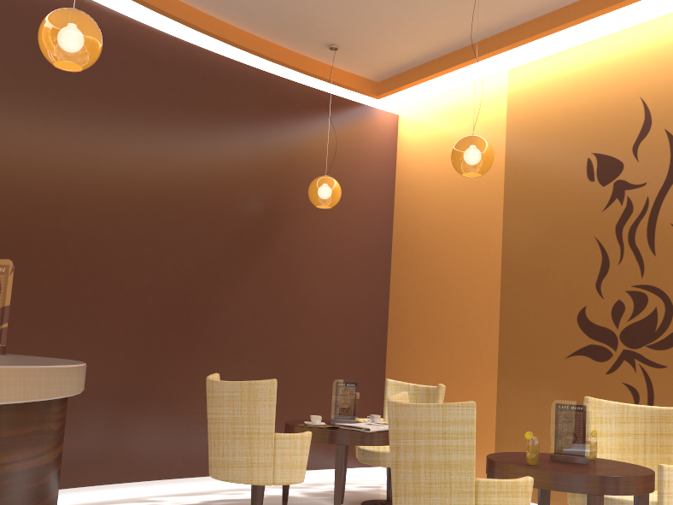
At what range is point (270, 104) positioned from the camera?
7.15 meters

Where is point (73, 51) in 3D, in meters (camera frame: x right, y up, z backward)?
(-1.25, 0.95, -3.62)

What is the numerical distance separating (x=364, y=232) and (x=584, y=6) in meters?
3.03

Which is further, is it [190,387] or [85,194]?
[190,387]

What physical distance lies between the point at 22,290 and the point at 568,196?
14.0 feet

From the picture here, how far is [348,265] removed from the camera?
299 inches

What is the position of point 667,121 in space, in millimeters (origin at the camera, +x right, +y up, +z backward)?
(2436, 961, -5598)

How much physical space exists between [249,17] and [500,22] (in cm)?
211

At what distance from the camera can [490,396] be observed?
661 cm

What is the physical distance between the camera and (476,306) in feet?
22.6

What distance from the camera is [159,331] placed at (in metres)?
6.20

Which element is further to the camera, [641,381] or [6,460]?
[641,381]

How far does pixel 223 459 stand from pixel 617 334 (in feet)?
10.0

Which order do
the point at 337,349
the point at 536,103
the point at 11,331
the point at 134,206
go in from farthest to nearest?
the point at 337,349, the point at 536,103, the point at 134,206, the point at 11,331

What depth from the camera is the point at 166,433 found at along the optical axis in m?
6.20

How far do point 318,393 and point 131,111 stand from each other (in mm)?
3120

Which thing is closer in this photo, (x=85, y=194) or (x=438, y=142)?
(x=85, y=194)

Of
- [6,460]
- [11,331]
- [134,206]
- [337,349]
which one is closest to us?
[6,460]

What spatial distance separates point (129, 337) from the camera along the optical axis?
6.00 m

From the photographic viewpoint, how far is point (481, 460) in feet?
21.7

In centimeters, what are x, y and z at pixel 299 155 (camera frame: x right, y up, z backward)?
(-36, 94, -733)

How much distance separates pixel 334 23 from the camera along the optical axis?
256 inches

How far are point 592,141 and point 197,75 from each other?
133 inches
